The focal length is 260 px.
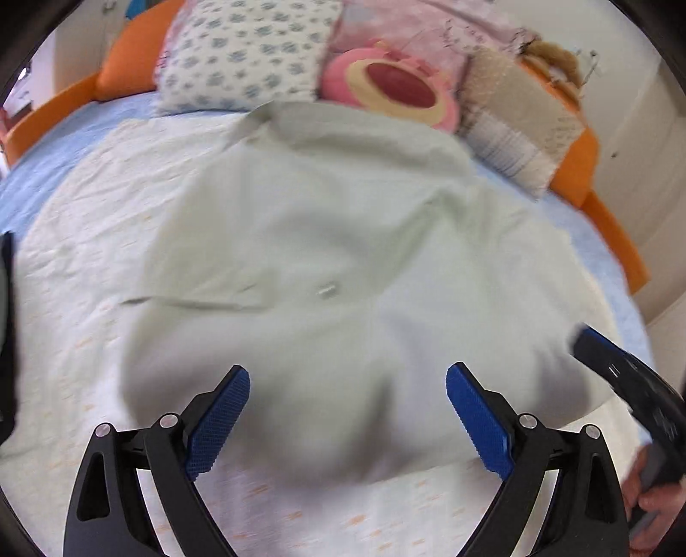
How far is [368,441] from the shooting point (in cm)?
14.2

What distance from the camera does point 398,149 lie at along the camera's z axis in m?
0.23

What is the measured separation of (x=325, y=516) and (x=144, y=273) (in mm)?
192

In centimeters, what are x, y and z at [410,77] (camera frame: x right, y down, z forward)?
(14.8, -49.3, 43.1)

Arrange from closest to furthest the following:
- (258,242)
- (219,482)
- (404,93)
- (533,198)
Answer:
(219,482)
(258,242)
(404,93)
(533,198)

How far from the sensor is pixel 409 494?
12.8 cm

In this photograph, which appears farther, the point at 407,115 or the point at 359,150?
the point at 407,115

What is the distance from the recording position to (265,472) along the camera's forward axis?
114mm

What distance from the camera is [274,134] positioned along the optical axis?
21.3 centimetres

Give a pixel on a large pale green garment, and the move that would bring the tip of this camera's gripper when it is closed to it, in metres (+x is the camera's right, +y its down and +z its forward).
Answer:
(326,223), offset (-0.013, -0.085, 0.048)

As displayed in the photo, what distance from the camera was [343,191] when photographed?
7.70 inches

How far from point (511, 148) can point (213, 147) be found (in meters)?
0.72

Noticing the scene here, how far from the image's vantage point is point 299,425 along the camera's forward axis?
0.441ft

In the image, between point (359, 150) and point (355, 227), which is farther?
point (359, 150)

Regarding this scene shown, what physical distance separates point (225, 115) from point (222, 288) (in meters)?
0.45

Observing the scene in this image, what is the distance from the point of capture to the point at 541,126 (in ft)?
1.50

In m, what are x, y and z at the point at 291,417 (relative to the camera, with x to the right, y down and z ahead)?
(-0.031, 0.069, 0.135)

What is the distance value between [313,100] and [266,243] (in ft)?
1.70

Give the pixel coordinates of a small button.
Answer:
[328,291]
